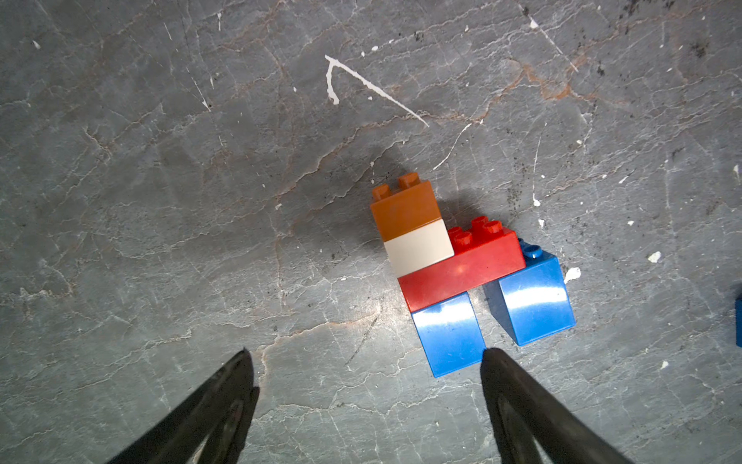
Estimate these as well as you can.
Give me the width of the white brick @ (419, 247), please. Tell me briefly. Measured across, the white brick @ (419, 247) comes to 0.7in.
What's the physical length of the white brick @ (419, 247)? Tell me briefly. Along its longest axis, the white brick @ (419, 247) measures 1.2in.
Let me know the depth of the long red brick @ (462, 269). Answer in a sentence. From the look of it, the long red brick @ (462, 269) is 5.2in from the camera.
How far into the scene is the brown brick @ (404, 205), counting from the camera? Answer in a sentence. The distance between the lens and the brown brick @ (404, 205) is 5.0in.
